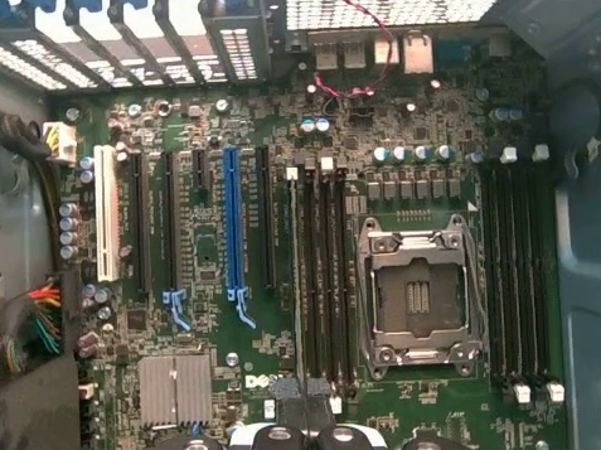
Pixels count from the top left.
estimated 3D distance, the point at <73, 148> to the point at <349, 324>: 21.3 centimeters.
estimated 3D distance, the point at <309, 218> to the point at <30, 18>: 19.1 centimeters.
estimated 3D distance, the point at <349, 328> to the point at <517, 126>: 17.1 centimeters.
